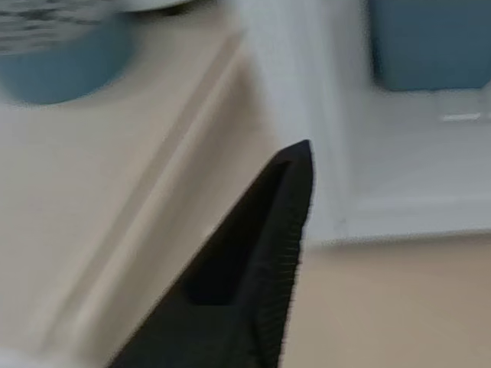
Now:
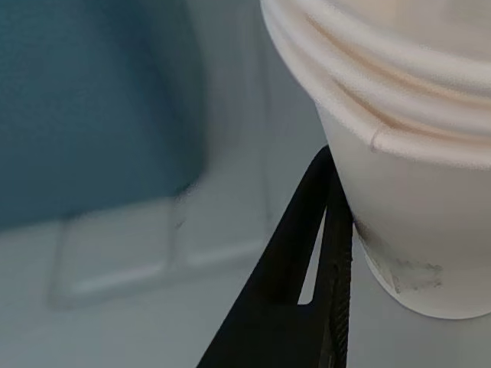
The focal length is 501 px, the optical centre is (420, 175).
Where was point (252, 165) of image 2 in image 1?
out of view
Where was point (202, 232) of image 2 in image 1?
out of view
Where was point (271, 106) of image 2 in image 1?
out of view
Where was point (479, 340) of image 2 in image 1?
out of view
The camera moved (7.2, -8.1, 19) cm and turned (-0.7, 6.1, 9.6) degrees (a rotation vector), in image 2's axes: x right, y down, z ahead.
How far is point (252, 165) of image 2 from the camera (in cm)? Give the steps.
Match in image 1: out of view, so can't triangulate
Depth by eye: about 17.6 cm
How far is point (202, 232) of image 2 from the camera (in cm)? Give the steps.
Match in image 1: out of view, so can't triangulate
Depth by eye: about 16.0 cm
